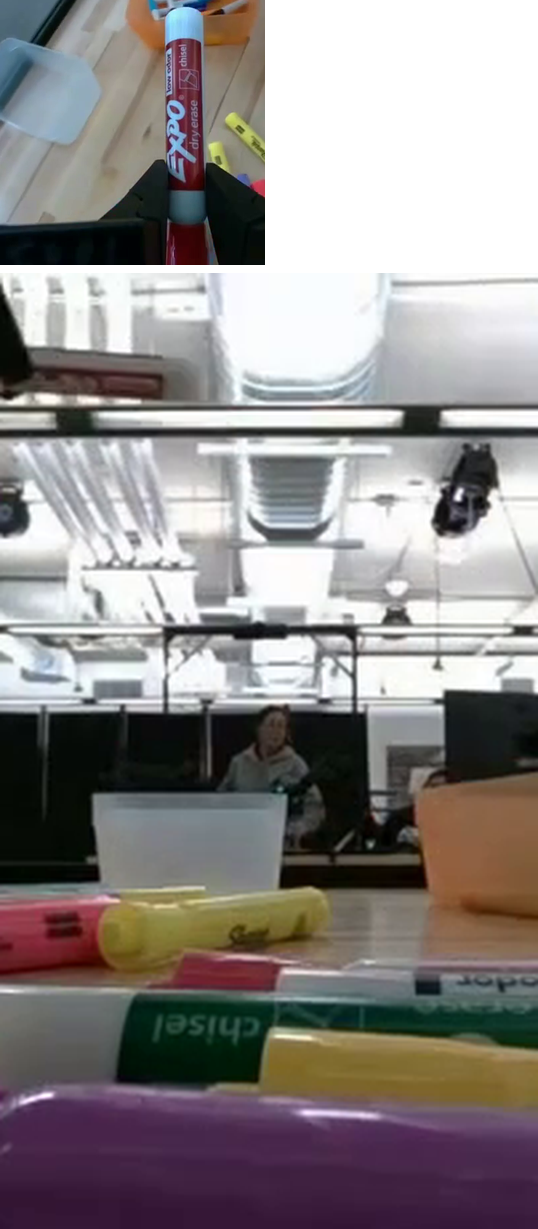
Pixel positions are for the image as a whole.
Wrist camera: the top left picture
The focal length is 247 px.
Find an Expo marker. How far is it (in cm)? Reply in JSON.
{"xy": [185, 105], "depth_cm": 9.7}
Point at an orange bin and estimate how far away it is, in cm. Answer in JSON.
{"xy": [225, 27], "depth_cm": 35.3}
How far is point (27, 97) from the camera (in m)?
0.435
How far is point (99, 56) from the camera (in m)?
0.438
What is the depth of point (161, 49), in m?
0.416
